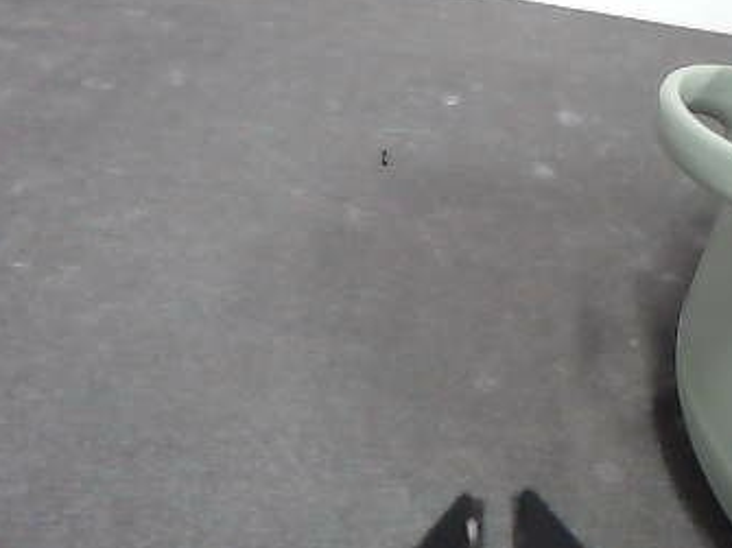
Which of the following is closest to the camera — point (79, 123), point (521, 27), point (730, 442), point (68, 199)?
point (730, 442)

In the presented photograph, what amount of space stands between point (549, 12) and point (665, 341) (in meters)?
0.398

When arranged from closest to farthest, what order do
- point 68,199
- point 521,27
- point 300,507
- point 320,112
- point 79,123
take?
point 300,507 < point 68,199 < point 79,123 < point 320,112 < point 521,27

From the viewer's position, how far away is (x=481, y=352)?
1.144 feet

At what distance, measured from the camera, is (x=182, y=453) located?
29.6 cm

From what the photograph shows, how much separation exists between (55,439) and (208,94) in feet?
0.825

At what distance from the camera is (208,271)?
14.84 inches

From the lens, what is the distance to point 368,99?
0.527 metres

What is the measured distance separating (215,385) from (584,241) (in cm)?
18.0

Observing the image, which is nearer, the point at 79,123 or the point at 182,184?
the point at 182,184

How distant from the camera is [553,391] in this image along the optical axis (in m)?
0.333

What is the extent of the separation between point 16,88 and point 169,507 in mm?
278

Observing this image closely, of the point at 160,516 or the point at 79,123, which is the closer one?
the point at 160,516

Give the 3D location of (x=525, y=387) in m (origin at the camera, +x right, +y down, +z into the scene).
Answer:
(0.054, 0.039, 0.334)

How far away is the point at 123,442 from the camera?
298 mm

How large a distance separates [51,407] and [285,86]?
0.866 ft

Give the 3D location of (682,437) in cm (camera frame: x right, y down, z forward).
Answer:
(10.4, 5.4, 31.7)

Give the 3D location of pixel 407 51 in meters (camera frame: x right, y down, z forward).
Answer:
(0.025, -0.133, 0.597)

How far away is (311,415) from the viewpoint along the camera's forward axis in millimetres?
314

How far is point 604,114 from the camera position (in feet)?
1.806

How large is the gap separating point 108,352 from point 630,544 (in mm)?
173

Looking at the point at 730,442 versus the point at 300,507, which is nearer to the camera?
the point at 730,442

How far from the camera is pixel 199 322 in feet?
1.147
